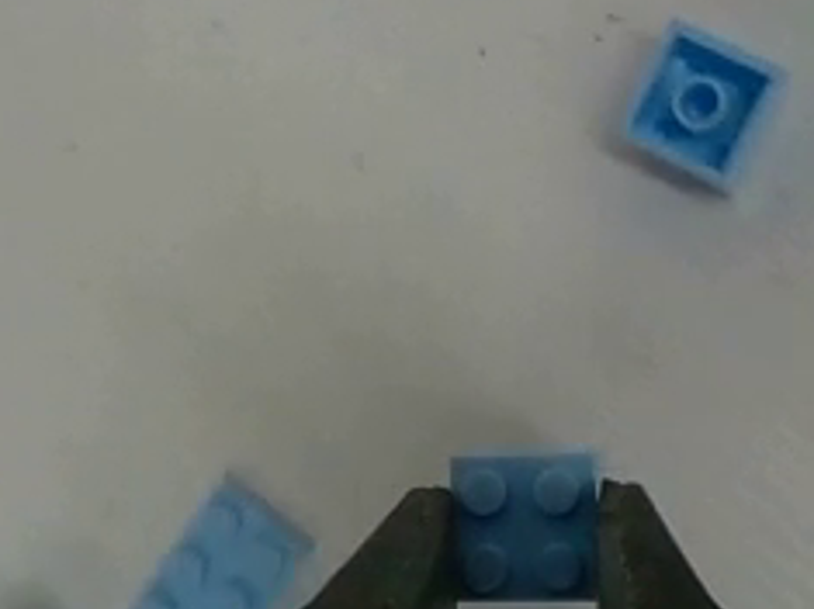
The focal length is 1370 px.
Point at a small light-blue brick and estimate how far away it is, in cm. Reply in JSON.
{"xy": [524, 493], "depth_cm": 14.6}
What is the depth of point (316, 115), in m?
0.185
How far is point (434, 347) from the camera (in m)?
0.181
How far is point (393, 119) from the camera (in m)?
0.183
